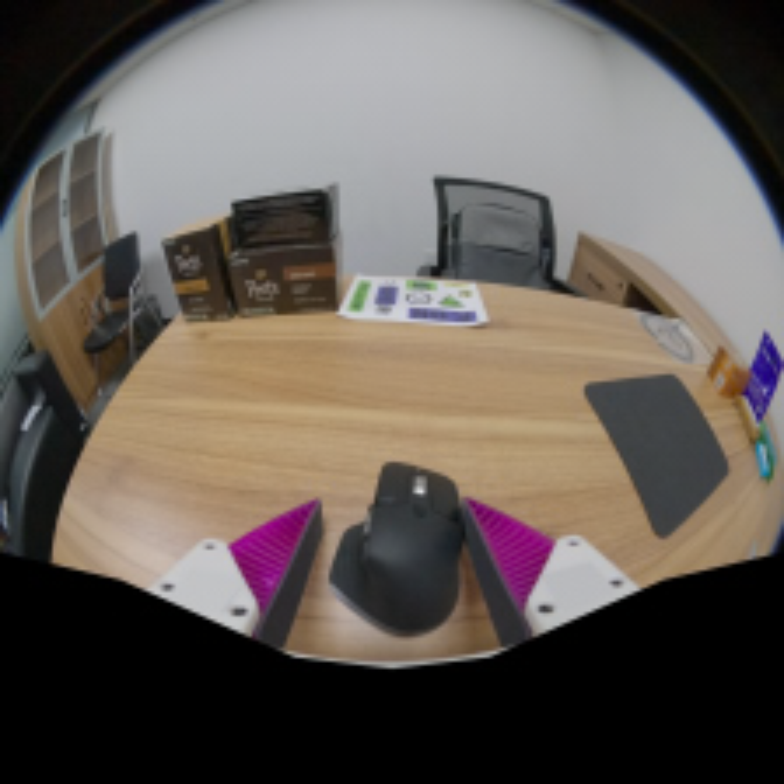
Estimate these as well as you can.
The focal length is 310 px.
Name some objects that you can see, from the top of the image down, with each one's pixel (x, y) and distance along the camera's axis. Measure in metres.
black office chair: [495, 232]; 0.761 m
brown coffee box: [197, 253]; 0.316 m
brown coffee box: [285, 278]; 0.362 m
white printed paper sheet: [372, 299]; 0.432 m

